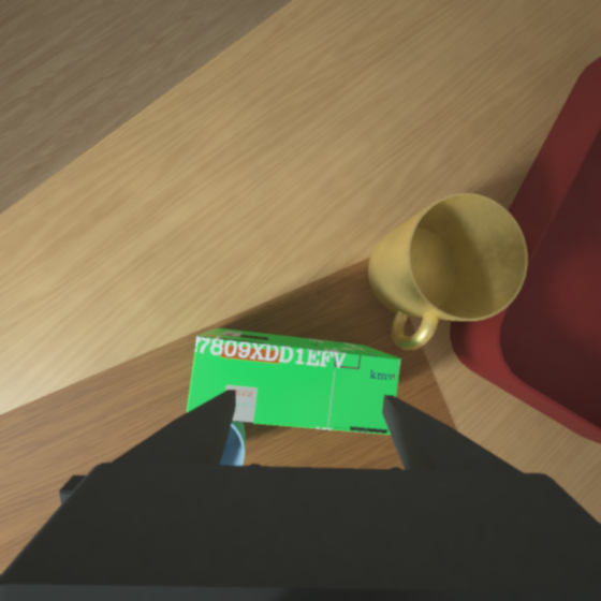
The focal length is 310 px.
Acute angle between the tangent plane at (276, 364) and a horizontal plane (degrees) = 0
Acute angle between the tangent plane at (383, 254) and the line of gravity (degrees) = 2
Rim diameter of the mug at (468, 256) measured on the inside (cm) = 8
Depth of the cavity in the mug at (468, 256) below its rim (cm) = 7
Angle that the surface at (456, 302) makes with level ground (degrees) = 88
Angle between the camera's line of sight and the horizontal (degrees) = 83
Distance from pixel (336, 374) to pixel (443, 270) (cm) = 15
